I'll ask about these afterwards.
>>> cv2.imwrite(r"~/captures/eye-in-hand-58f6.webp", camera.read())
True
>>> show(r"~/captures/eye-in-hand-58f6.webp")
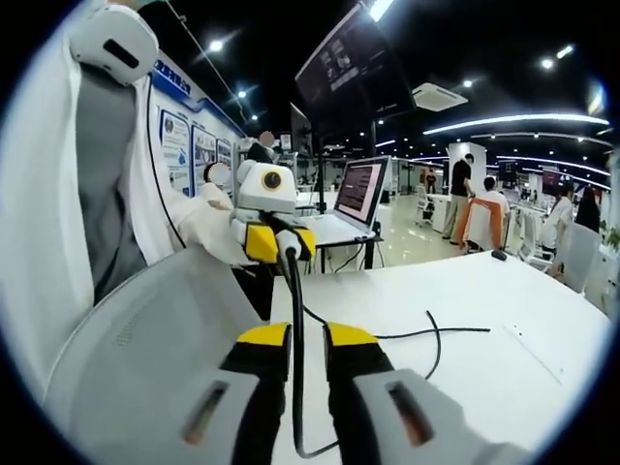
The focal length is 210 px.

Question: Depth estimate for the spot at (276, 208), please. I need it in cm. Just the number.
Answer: 25.5

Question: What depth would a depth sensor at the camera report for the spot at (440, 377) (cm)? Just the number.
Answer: 24.7

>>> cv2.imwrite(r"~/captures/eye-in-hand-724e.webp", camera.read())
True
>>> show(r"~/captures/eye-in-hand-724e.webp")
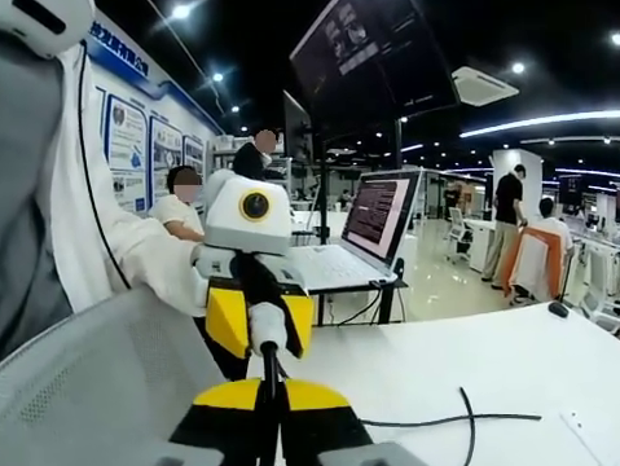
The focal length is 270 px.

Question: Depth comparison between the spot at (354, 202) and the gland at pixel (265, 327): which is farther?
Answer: spot at (354, 202)

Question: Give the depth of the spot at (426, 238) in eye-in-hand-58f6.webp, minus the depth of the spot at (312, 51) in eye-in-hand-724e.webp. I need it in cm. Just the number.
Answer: 259.7

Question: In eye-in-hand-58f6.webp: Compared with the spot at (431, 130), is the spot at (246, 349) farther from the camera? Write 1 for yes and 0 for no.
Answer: 0

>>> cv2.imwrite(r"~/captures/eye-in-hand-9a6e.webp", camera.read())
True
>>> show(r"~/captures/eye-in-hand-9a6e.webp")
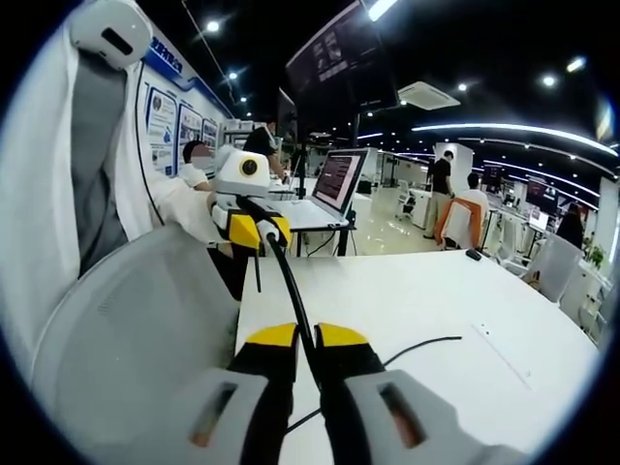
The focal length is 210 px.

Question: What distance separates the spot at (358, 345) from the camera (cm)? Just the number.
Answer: 8.2

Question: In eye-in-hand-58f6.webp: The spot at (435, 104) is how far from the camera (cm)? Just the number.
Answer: 245.5

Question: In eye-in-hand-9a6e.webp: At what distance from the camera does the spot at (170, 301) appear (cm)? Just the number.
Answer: 25.8

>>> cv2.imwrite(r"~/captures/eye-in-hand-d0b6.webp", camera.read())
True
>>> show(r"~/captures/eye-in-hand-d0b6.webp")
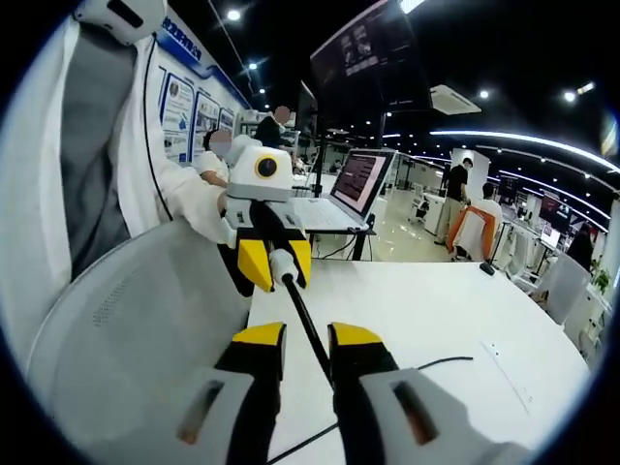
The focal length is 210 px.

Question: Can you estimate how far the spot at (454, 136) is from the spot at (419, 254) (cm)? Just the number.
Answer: 394.7

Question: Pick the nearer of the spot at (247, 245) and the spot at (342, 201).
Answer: spot at (247, 245)

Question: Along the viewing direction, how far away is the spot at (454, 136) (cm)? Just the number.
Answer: 401.0

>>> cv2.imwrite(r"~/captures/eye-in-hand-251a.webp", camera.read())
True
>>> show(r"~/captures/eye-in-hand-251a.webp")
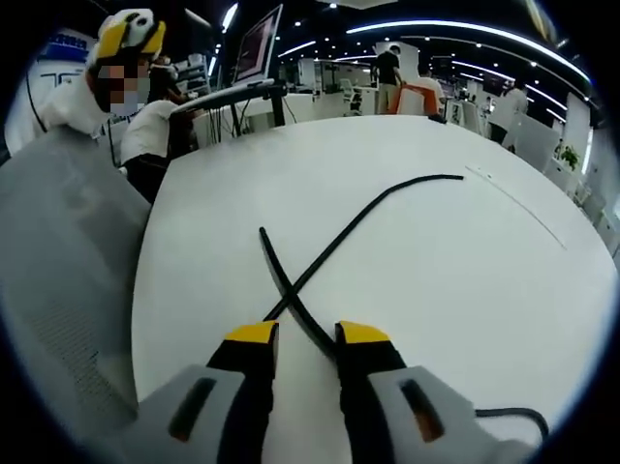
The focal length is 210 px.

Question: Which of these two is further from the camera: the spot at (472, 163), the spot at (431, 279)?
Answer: spot at (472, 163)

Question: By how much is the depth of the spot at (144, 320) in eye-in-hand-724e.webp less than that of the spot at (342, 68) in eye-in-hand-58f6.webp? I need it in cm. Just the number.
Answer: 24.0

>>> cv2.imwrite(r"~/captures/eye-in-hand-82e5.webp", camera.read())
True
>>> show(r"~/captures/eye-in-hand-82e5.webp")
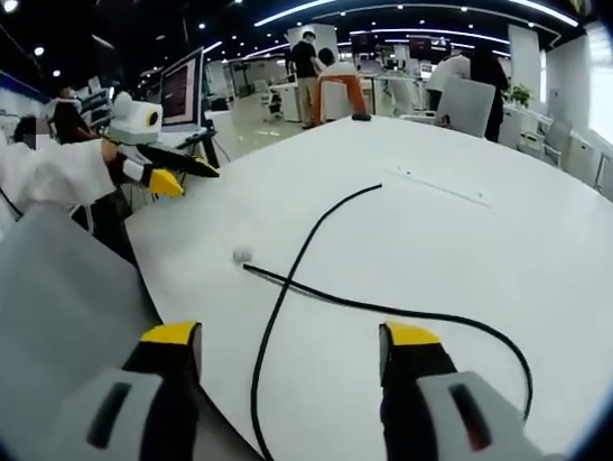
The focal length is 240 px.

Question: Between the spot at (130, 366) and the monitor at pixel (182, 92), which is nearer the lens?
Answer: spot at (130, 366)

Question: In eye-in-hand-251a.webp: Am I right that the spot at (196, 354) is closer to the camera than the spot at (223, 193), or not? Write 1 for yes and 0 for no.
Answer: 1

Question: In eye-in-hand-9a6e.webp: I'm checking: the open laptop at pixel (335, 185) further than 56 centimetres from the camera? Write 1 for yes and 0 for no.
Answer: 1

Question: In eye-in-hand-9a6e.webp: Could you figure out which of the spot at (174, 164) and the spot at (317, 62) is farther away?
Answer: spot at (174, 164)

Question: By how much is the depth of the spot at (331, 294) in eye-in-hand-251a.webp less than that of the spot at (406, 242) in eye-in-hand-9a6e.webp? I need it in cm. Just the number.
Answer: 285.1

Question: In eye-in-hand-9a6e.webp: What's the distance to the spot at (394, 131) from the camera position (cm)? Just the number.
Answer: 474.6

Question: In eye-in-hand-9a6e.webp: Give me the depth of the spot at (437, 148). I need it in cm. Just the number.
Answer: 478.2

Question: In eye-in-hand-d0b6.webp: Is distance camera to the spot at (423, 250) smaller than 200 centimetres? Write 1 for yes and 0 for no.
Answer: 0

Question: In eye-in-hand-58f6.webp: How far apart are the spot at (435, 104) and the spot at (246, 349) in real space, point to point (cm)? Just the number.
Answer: 391.1

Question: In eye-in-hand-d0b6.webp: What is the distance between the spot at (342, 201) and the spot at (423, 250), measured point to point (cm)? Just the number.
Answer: 265.4

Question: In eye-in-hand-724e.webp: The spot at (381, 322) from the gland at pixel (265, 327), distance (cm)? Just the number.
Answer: 68.1

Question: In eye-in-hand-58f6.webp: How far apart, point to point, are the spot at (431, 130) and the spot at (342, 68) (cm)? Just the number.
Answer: 503.6

